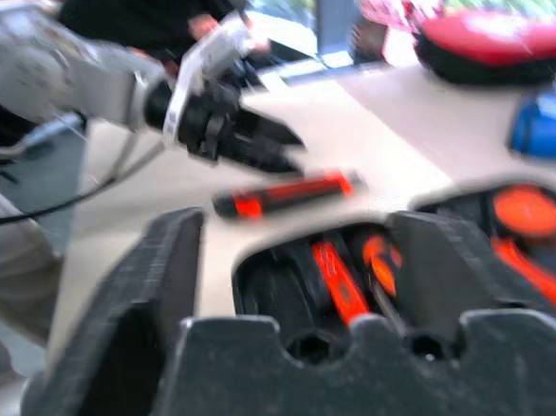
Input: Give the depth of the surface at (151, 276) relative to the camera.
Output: 7.0 centimetres.
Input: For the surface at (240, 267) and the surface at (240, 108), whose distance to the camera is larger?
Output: The surface at (240, 108).
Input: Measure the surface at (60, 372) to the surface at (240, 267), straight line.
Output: 22.4 centimetres.
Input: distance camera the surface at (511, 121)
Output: 43.2 centimetres.
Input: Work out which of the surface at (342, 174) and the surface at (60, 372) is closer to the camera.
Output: The surface at (60, 372).
